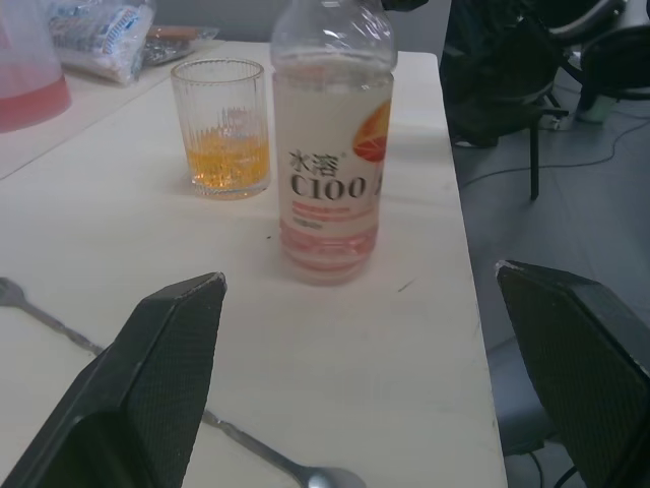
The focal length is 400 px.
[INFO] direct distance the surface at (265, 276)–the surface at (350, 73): 131 mm
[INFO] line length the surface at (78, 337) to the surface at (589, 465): 229 mm
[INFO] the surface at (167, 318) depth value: 69 mm
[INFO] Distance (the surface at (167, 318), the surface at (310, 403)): 135 mm
